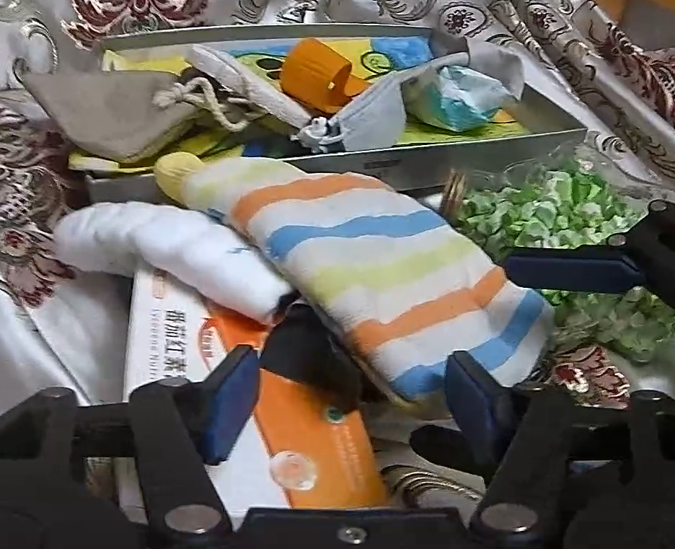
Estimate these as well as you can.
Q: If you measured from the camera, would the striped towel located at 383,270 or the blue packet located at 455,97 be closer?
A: striped towel
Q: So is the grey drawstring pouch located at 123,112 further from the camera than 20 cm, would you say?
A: yes
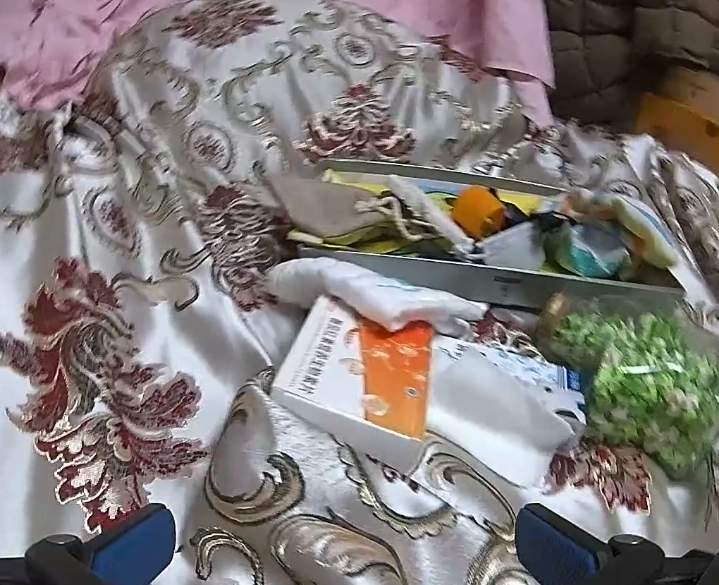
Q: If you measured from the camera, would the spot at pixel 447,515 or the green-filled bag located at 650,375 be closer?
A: spot at pixel 447,515
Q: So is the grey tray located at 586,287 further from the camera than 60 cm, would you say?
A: no
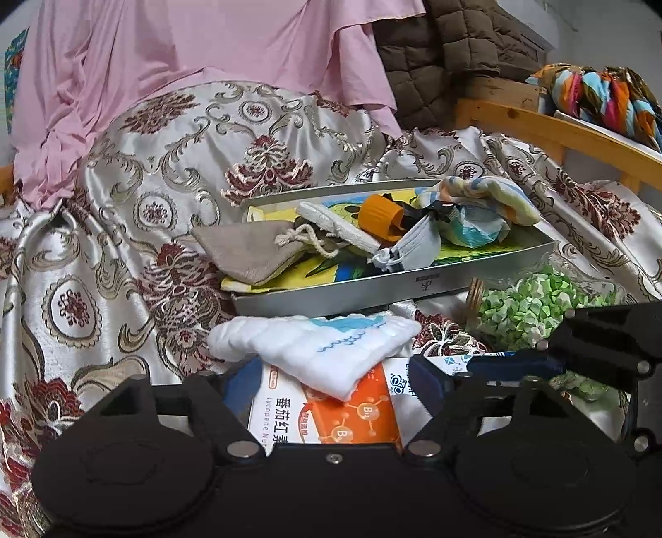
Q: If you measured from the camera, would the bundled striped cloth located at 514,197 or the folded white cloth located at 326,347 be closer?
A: folded white cloth
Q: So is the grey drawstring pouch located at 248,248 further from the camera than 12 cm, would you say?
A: yes
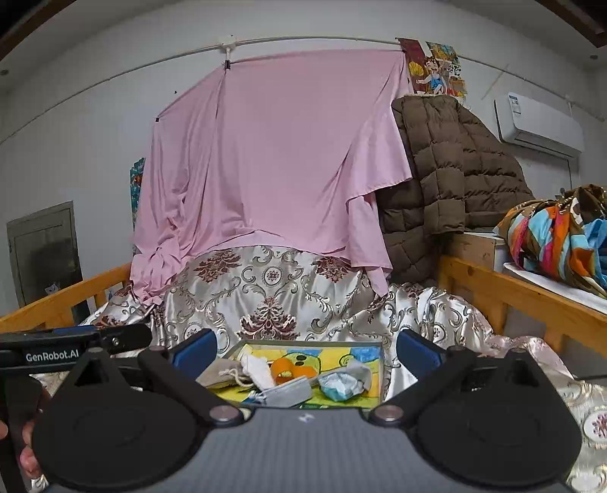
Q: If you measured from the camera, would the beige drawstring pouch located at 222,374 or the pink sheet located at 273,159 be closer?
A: beige drawstring pouch
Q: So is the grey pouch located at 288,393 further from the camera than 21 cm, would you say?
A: yes
